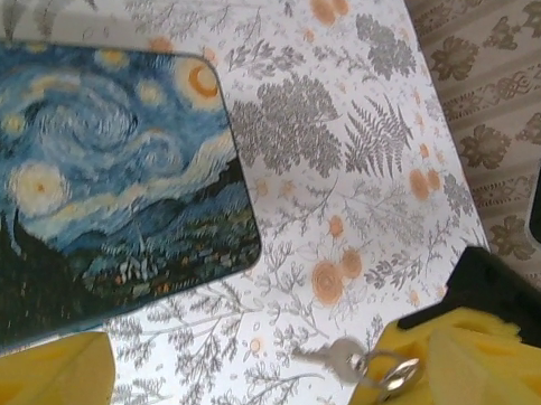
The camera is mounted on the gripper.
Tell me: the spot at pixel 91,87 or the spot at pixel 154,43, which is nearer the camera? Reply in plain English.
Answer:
The spot at pixel 91,87, by the look of it.
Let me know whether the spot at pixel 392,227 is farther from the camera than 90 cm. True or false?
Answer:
false
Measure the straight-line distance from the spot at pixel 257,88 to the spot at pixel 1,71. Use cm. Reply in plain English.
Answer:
About 23.7 cm, straight-line.
